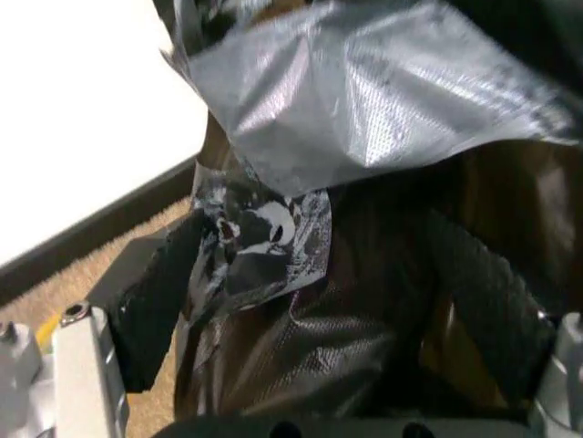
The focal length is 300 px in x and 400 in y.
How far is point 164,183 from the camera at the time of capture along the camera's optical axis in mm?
441

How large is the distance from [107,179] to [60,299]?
15.5 cm

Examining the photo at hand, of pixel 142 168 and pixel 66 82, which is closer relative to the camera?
pixel 66 82

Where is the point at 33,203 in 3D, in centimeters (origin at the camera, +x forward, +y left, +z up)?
(35.4, 31.1, 1.9)

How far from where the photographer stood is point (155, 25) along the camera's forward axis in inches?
12.36

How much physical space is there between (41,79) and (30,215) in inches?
5.79

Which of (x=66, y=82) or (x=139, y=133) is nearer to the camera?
(x=66, y=82)

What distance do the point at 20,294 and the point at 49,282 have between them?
0.035 m

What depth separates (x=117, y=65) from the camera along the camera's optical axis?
312 mm

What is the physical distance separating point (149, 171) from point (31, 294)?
0.718 feet

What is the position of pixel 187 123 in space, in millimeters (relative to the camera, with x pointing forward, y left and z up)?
(407, 141, 103)

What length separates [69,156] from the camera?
34.4cm

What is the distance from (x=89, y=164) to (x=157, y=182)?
0.088 metres

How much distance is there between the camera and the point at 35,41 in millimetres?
269

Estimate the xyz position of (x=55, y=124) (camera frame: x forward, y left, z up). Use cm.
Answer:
(31.4, 25.3, 8.0)

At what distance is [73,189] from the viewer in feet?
1.224

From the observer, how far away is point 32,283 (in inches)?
16.38

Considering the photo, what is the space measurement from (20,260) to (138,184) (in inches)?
6.54

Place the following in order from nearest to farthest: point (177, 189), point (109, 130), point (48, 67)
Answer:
point (48, 67)
point (109, 130)
point (177, 189)

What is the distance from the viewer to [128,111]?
1.154 feet

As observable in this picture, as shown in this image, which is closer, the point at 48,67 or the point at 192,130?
the point at 48,67

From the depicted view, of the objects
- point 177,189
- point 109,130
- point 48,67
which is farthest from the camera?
point 177,189

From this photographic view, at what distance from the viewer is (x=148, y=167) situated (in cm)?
41.5
